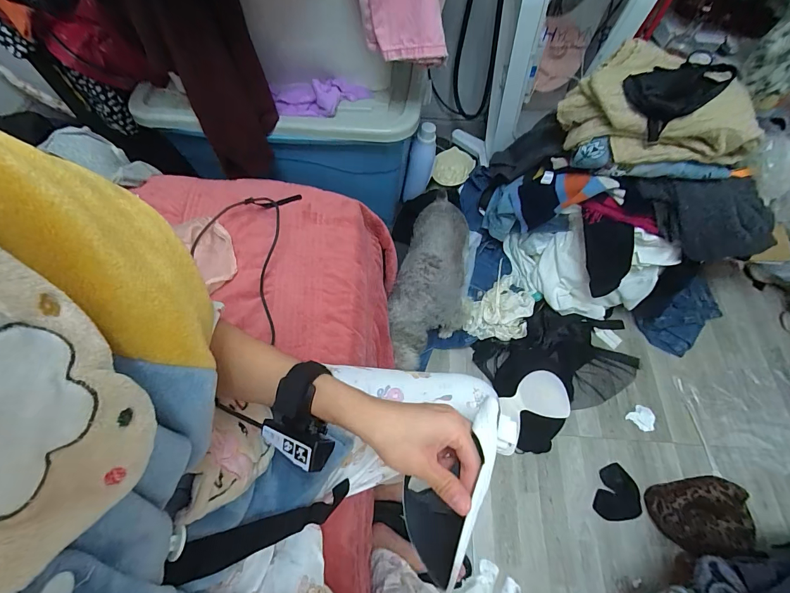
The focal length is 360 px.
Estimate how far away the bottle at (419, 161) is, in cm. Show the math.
Edge pixels: (427, 121), (412, 199)
Actual size: about 25.4 cm
Apparent size = sqrt((427 - 412)^2 + (199 - 121)^2) = 79 px
Distance from the camera = focal length * actual size / apparent size = 360 * 25.4 / 79 = 115.7 cm
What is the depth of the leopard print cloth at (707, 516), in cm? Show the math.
Edge pixels: (649, 516), (752, 516)
Actual size: about 23.6 cm
Apparent size = 752 - 649 = 103 px
Distance from the camera = focal length * actual size / apparent size = 360 * 23.6 / 103 = 82.5 cm
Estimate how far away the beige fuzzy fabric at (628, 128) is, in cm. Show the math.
Edge pixels: (556, 107), (753, 107)
Actual size: about 40.4 cm
Apparent size = 753 - 556 = 197 px
Distance from the camera = focal length * actual size / apparent size = 360 * 40.4 / 197 = 73.8 cm
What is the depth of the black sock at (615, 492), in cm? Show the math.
Edge pixels: (616, 462), (616, 521)
Actual size: about 14.6 cm
Apparent size = 521 - 462 = 59 px
Distance from the camera = focal length * actual size / apparent size = 360 * 14.6 / 59 = 89.1 cm
